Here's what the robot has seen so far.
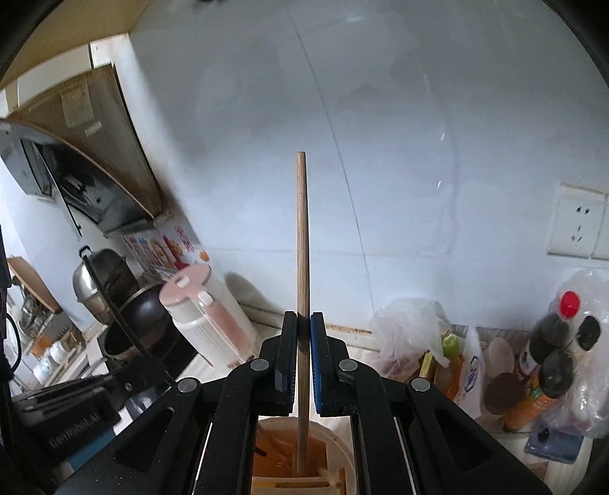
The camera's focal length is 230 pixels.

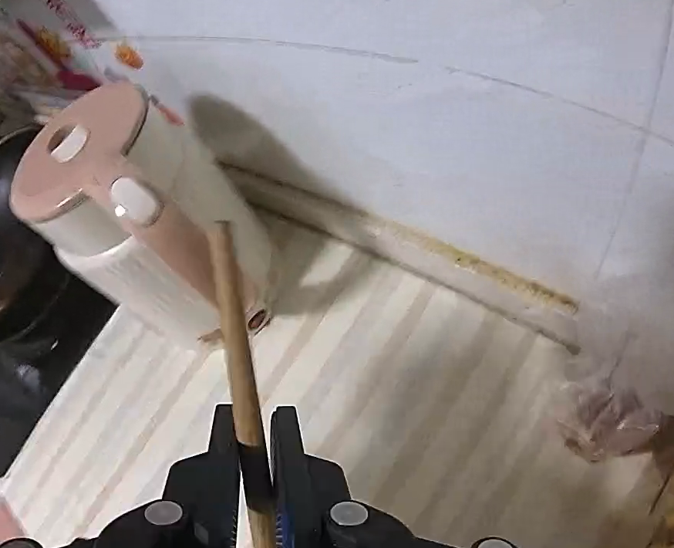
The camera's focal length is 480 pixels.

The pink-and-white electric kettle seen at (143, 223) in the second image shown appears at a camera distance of 0.271 meters.
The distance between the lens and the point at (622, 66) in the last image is 0.160 meters.
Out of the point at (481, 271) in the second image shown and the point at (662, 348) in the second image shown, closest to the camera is the point at (662, 348) in the second image shown.
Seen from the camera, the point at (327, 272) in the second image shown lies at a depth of 0.476 meters.
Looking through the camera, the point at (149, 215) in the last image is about 0.271 meters away.
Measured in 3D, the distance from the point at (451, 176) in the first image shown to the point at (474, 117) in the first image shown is 0.072 meters.
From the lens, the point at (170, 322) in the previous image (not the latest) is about 0.573 meters away.
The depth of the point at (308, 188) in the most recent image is 0.460 meters.
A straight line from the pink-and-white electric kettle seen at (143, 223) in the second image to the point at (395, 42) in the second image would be 0.178 meters long.
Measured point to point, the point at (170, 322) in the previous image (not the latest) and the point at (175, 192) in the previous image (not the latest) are 0.358 meters apart.
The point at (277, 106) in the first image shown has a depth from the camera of 0.258 meters.
